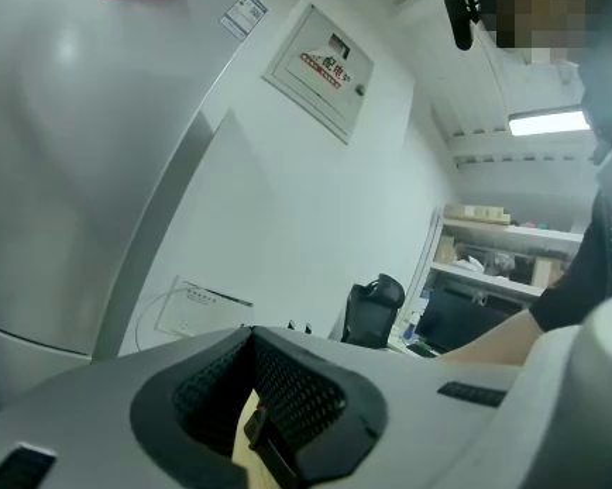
(1) Please report the distance between the lens and pixel [343, 238].
Solution: 1017 millimetres
(2) Pixel [147, 86] from pixel [181, 45], distance?
Solution: 102 millimetres
(3) Please report the distance between the lens and pixel [181, 45].
Solution: 227 millimetres
(4) is pixel [172, 276] closer than 430 millimetres to the camera
Solution: no
(5) Pixel [147, 86] and pixel [340, 209]: how much farther off is the second one?
Solution: 751 millimetres
